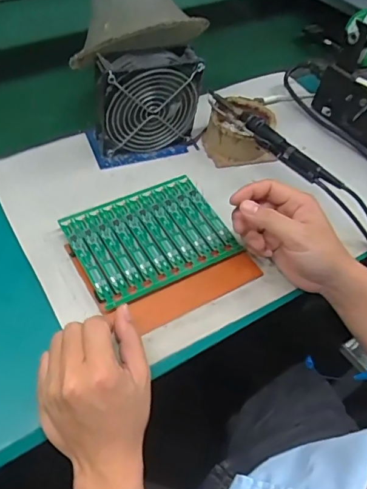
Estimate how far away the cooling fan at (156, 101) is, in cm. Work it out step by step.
Edge pixels: (95, 67), (204, 67)
Physical size ≈ 13.3 cm
Size in the image = 204 − 95 = 109 px
Focal length ≈ 450 px
Distance = focal length × physical size / size in the image = 450 × 13.3 / 109 = 54.9 cm
